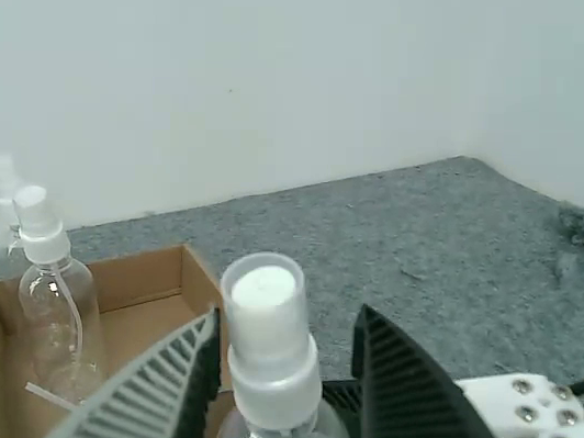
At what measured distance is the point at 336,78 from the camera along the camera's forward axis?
0.614m

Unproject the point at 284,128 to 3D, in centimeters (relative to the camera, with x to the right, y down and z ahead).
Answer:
(-0.9, -10.9, 60.5)

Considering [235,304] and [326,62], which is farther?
[326,62]

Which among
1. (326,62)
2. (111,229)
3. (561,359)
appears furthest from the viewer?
(326,62)

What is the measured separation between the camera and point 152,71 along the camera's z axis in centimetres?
48.2

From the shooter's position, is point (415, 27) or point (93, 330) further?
point (415, 27)

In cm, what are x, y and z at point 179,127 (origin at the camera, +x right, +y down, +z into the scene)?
(-12.0, -9.7, 52.5)

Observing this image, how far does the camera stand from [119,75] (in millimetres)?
467

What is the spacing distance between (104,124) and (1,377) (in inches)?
10.44

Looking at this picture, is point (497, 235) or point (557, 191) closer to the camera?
point (497, 235)

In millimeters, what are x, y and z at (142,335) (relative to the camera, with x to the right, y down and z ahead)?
(-116, 90, 376)

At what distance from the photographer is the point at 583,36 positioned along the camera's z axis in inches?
25.44

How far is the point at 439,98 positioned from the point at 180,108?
404mm

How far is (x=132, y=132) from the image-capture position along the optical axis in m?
0.497

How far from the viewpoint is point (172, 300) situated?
0.417 meters

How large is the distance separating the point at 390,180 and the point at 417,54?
170 mm

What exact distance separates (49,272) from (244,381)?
191mm

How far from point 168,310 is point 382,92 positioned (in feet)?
1.386

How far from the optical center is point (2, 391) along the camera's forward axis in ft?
0.928

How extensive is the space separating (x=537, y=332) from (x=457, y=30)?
438 millimetres

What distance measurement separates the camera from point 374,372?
0.101 meters

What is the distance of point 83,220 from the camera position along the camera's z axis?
0.509 meters

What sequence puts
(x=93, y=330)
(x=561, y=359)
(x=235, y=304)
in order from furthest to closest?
(x=561, y=359), (x=93, y=330), (x=235, y=304)
